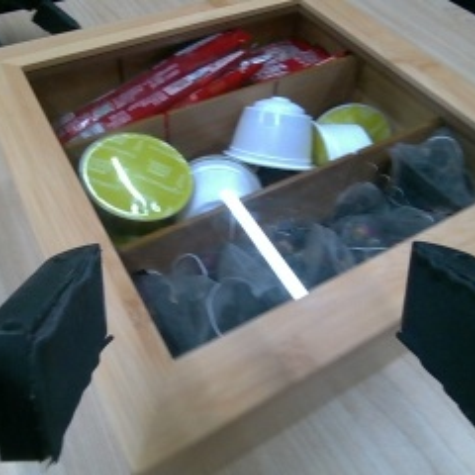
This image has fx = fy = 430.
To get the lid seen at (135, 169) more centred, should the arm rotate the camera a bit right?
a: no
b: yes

a

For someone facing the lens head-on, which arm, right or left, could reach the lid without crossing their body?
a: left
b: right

b

